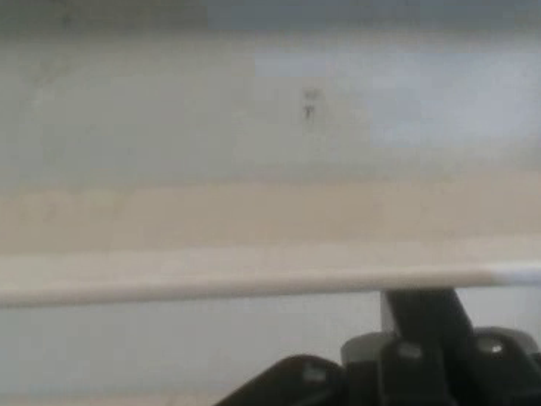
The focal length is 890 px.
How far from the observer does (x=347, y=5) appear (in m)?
0.37

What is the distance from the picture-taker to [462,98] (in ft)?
1.19

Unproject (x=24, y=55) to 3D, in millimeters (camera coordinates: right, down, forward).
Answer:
(-100, -60, 359)

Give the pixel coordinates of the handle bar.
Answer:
(227, 267)

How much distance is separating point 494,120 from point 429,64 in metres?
0.04

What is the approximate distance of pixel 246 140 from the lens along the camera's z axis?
13.98 inches

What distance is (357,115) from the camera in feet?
1.18

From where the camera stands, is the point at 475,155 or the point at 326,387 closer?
the point at 326,387

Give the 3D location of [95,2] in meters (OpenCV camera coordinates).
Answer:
(-0.072, -0.083, 0.364)

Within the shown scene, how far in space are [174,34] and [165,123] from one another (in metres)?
0.04

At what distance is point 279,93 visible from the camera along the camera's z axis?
360 millimetres

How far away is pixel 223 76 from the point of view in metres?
0.36

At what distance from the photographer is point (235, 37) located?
364 millimetres

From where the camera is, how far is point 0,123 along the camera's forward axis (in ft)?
1.16

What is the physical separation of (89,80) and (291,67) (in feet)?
0.27
